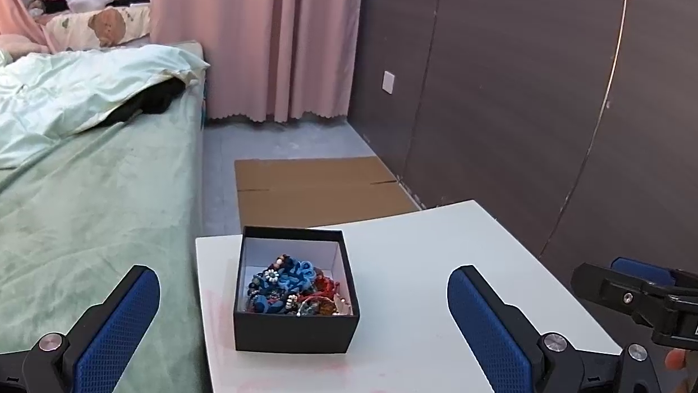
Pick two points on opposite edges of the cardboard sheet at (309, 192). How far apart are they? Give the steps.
Physical size ≈ 67.1 cm
Edges: (237, 194), (403, 190)
Size in pixels = √((403 − 237)² + (194 − 190)²) = 166 px
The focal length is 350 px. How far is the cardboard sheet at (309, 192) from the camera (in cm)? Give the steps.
Distance from the camera = focal length × physical size ÷ size in pixels = 350 × 67.1 ÷ 166 = 141.5 cm
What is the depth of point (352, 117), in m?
1.937
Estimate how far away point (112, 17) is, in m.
1.451
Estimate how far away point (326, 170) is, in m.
1.493
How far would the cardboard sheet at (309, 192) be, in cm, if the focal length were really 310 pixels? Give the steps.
Distance from the camera = focal length × physical size ÷ size in pixels = 310 × 67.1 ÷ 166 = 125.3 cm
